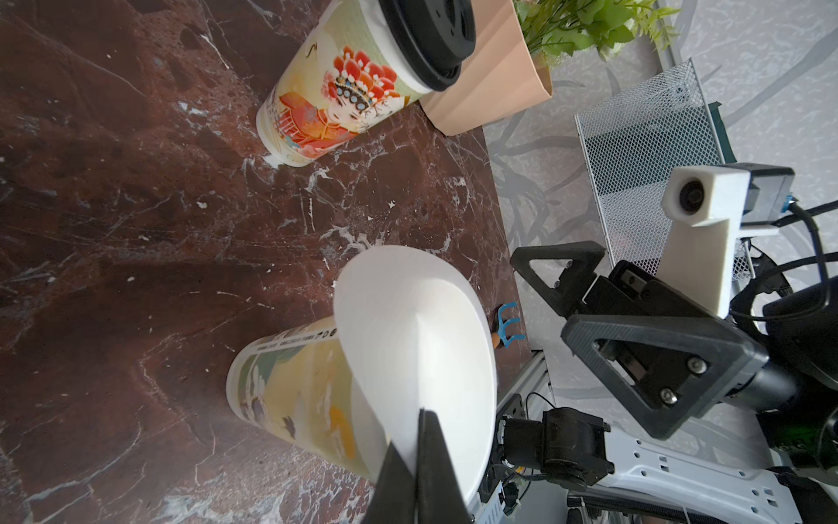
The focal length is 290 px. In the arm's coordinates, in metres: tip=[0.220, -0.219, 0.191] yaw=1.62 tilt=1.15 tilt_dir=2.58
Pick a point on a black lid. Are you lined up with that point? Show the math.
Black lid: pixel (432, 26)
Spot straight below the gripper: (299, 415)
Error right in the image ≈ 0.005 m
Error up in the image ≈ 0.186 m
Image right, in the arm's axes = (cos(yaw), sin(yaw)) = (cos(1.62), sin(1.62)) = (-0.049, 0.999)
Image up, in the arm's axes = (-sin(yaw), cos(yaw)) = (-0.999, -0.049)
Move = error right * image right + error up * image up = 0.005 * (-0.049, 0.999) + 0.186 * (-0.999, -0.049) = (-0.186, -0.004) m
Goal = tip + move = (0.220, -0.219) + (-0.186, -0.004) = (0.034, -0.223) m
Distance to move = sqrt((-0.186)^2 + (-0.004)^2) = 0.186 m
Lined up (within 0.02 m)? 0.186 >= 0.02, so no
